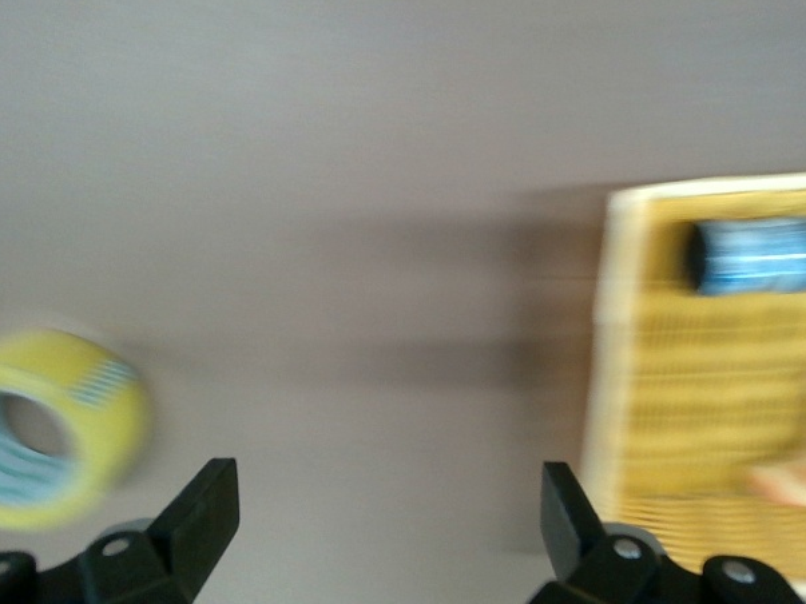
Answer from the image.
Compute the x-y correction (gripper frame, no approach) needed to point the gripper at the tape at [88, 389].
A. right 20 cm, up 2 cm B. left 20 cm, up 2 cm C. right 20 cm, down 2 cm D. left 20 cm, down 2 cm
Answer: D
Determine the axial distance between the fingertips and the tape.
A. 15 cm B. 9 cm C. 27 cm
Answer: A
